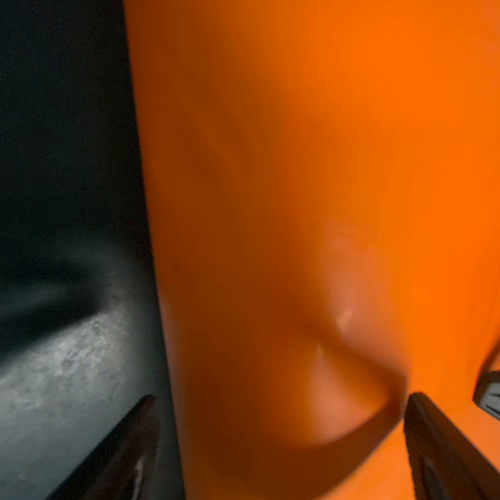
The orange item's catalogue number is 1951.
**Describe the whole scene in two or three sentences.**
A smooth, bright orange sheet-like surface fills most of the view, with a dent or fold near its lower part. To its left is a dark grey surface with a shadow and a lighter, speckled patch. Dark gripper fingers reach in from the bottom, and a small part of another dark object shows at the right edge.

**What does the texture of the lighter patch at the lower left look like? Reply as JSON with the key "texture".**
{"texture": "speckled"}

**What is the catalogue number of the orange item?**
The orange item's catalogue number is 1951.

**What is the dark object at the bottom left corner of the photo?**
It appears to be one of the gripper's black fingers.

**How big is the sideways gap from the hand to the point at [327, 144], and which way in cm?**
1 cm to the right

